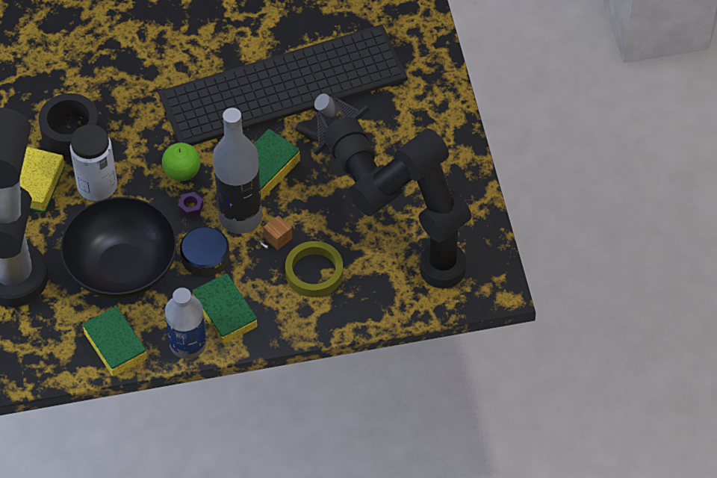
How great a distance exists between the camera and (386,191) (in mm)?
3978

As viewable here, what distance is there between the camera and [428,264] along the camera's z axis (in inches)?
162.66

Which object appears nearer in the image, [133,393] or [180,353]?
[180,353]

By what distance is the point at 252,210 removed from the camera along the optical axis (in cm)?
416.4

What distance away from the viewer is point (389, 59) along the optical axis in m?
4.396

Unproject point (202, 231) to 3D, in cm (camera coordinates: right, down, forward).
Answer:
(-27.1, -1.2, 417.0)

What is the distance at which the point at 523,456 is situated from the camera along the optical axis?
15.438ft

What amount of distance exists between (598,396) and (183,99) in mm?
1063

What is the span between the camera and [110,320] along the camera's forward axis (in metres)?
4.079

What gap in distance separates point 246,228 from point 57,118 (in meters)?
0.423

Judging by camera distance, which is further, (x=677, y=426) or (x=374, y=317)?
(x=677, y=426)

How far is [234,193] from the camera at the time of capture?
13.467ft

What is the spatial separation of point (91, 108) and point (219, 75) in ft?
0.803

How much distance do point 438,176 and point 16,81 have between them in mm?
890

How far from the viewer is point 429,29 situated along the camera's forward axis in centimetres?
445.1

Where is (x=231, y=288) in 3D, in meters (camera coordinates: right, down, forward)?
(-0.216, 0.085, 4.114)
